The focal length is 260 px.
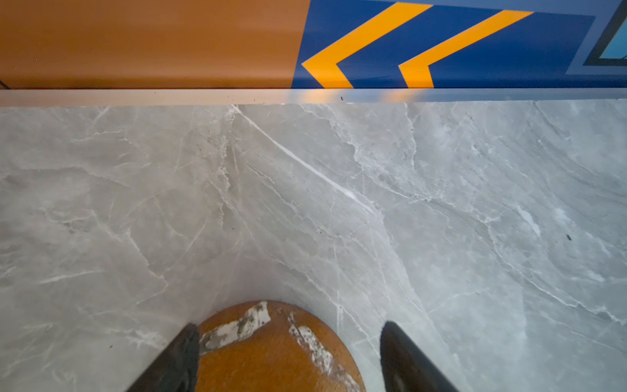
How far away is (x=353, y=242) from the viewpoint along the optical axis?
168mm

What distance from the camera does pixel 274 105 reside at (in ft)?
0.600

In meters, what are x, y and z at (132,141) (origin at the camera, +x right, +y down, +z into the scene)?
(-0.113, -0.032, 0.151)

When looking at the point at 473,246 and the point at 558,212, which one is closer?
the point at 473,246

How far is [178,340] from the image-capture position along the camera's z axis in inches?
3.15

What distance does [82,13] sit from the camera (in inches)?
5.12

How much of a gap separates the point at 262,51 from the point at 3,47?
0.506ft

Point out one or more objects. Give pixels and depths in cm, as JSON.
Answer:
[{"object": "brown disc coaster", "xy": [275, 372], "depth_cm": 12.7}]

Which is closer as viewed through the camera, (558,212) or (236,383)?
(236,383)

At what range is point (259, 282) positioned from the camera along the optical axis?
0.483 ft

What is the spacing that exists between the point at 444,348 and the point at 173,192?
0.605 feet

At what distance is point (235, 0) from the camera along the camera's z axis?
5.60 inches

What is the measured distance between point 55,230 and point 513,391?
275 mm

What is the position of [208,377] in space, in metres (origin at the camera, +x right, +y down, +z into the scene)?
(-0.050, 0.080, 0.119)

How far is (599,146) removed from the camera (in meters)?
0.251

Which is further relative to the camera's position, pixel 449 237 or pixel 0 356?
pixel 449 237

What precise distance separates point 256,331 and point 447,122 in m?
0.201

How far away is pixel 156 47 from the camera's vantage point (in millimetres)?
158
